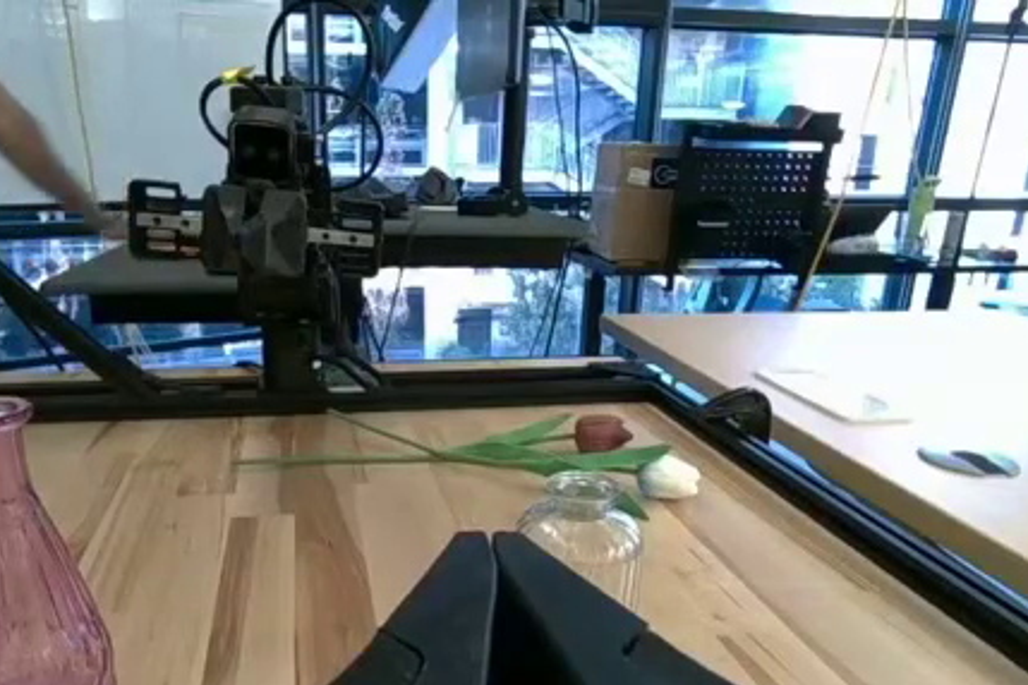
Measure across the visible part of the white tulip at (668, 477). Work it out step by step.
Physical span ≈ 4.6 cm
Opposite edges: (638, 477), (700, 477)
Apparent span = 700 − 638 = 62 px
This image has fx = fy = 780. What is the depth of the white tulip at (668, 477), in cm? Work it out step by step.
Distance from the camera = focal length × physical span / apparent span = 780 × 4.6 / 62 = 57.9 cm
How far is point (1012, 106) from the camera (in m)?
3.27
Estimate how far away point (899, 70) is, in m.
3.21
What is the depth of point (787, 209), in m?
2.61
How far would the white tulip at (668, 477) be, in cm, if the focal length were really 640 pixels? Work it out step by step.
Distance from the camera = focal length × physical span / apparent span = 640 × 4.6 / 62 = 47.5 cm
